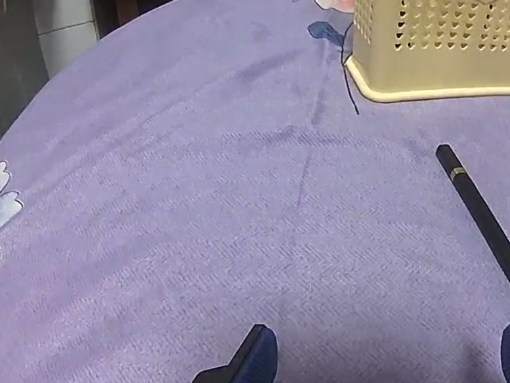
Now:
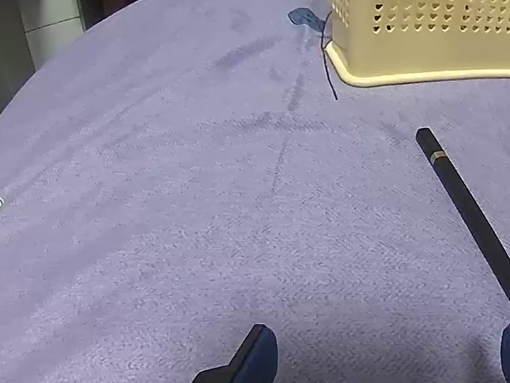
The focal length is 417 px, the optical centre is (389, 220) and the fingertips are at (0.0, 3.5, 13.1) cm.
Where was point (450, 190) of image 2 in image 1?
[469, 205]
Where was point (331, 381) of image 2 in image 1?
out of view
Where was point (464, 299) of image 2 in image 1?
[483, 311]
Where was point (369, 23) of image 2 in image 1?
[391, 40]
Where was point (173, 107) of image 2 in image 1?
[196, 118]
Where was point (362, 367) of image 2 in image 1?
[387, 375]
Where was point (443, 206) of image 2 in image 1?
[463, 221]
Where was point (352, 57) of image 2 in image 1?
[373, 74]
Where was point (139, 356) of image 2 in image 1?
[168, 362]
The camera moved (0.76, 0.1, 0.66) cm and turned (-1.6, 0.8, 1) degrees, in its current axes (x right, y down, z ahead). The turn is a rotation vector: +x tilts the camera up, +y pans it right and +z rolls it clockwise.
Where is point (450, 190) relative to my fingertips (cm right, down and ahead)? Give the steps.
Same point in image 1: (469, 205)
Lens distortion: too large to triangulate
Depth: about 19.0 cm
Right of the camera = (x - centre x) * depth / focal length = (450 - 389) * 19.0 / 417 = 2.8 cm
Down from the camera = (y - centre y) * depth / focal length = (190 - 220) * 19.0 / 417 = -1.4 cm
From the fingertips = (right, down, depth) - fingertips = (2.8, -1.4, 19.0) - (0.0, 3.5, 13.1) = (2.8, -4.9, 5.9) cm
Would closing now pinch that exact spot? no
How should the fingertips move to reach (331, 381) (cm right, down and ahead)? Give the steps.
Same point in image 1: out of view, so can't triangulate
Depth: about 12.9 cm
Right of the camera: about -1.9 cm
Down from the camera: about 5.3 cm
From the fingertips = (right, down, depth) - fingertips = (-1.9, 5.3, 12.9) - (0.0, 3.5, 13.1) = (-1.9, 1.8, -0.2) cm
Would closing now pinch that exact spot? maybe
